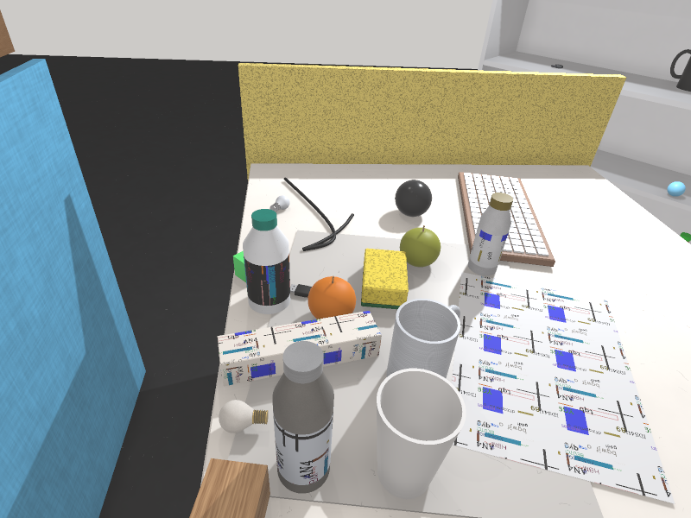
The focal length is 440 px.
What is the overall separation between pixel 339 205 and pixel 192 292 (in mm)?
993

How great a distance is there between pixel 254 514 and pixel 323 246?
434 mm

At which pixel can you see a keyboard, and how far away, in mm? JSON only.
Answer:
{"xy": [524, 220], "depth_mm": 792}

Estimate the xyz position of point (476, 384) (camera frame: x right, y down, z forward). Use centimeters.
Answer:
(15.0, 14.4, 50.8)

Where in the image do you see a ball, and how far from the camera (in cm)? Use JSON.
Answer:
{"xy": [413, 198], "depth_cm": 76.9}

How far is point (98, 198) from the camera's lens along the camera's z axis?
2.14 metres

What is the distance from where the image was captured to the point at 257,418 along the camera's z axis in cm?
43.7

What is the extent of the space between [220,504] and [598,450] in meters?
0.37

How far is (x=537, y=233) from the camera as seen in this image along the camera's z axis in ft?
2.47

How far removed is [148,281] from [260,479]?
1.47m

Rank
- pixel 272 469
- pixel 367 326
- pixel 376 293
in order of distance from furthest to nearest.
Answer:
pixel 376 293 > pixel 367 326 > pixel 272 469

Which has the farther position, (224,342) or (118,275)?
(118,275)

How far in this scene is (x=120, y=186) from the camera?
224.4 cm

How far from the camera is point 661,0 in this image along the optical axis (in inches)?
50.78

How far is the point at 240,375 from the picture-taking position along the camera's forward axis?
484 millimetres

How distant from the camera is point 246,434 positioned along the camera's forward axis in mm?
443

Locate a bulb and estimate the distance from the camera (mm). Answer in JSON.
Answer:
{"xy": [240, 416], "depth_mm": 429}

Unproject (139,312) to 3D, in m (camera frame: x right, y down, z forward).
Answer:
(-0.710, 0.186, 1.526)

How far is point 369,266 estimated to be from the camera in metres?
0.62

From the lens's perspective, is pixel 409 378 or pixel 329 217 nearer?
pixel 409 378
